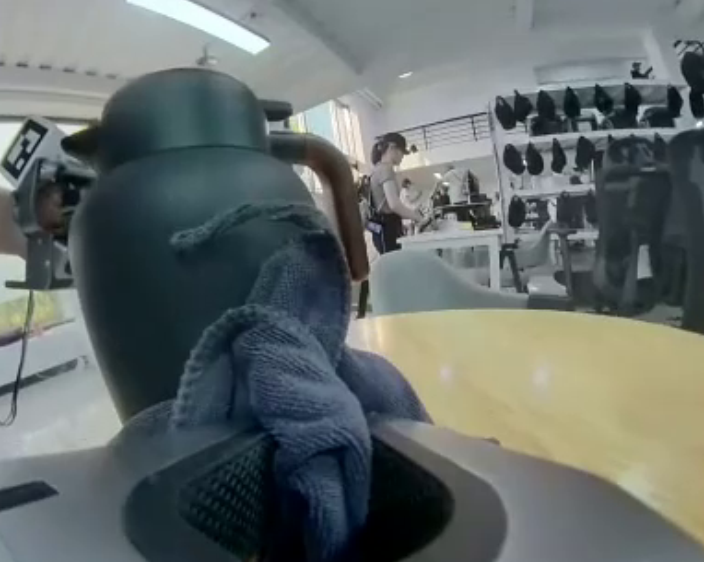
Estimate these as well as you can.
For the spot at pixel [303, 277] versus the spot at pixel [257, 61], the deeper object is the spot at pixel [257, 61].
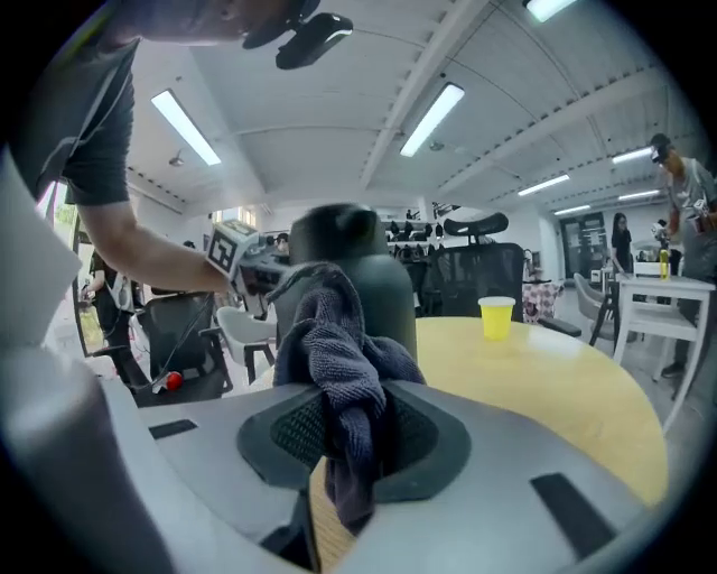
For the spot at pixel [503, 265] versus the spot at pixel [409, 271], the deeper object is the spot at pixel [409, 271].
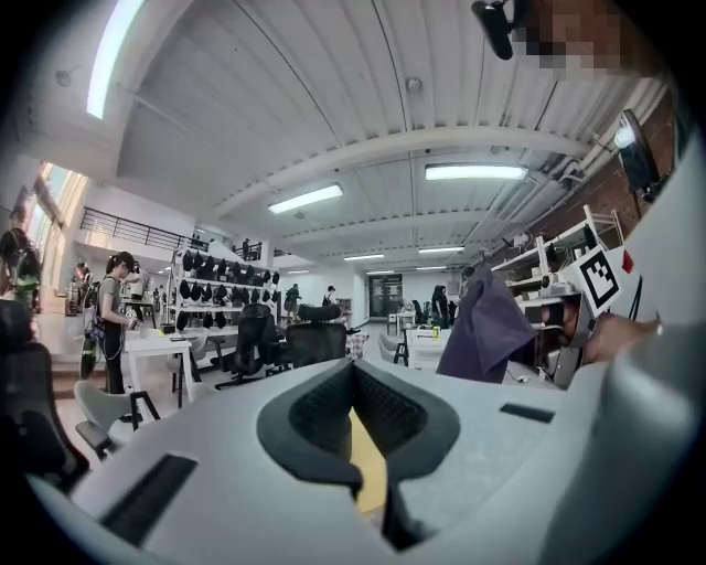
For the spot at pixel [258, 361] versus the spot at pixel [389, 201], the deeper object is the spot at pixel [389, 201].
